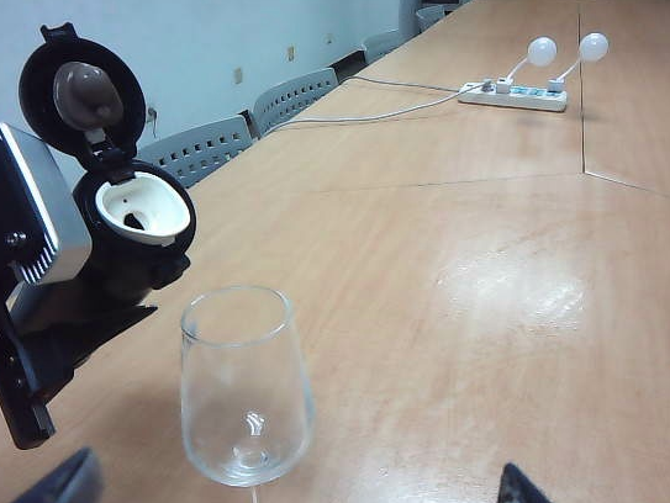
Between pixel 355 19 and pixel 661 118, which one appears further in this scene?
pixel 355 19

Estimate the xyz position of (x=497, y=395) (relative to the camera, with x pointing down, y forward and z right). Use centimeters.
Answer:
(14.4, 56.0, 16.3)

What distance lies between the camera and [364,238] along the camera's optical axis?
34.15 inches

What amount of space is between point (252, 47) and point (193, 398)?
12.924 feet

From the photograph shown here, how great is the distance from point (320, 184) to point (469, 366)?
1.826 ft

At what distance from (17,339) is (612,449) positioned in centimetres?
47.7

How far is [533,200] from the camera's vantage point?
974 mm

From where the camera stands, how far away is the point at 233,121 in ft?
4.194

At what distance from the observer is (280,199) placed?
1004 millimetres

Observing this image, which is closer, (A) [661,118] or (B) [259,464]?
(B) [259,464]

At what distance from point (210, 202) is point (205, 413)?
0.737 meters

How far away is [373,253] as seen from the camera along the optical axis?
0.823m

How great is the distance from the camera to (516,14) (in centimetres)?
329.3

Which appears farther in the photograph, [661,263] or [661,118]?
[661,118]

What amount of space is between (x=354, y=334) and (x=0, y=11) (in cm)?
227.7

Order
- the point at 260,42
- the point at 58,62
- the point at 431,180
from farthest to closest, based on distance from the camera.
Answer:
the point at 260,42, the point at 431,180, the point at 58,62

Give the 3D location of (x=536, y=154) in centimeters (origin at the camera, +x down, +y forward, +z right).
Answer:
(-20.5, 117.8, 42.5)

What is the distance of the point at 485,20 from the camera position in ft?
10.111

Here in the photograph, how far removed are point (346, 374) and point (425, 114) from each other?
1026 millimetres

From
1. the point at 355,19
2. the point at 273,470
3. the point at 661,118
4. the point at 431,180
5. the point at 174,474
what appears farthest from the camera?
the point at 355,19

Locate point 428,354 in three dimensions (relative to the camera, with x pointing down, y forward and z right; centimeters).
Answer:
(11.4, 61.7, 10.4)

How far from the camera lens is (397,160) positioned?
1.165 m

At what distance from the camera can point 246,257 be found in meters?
0.824
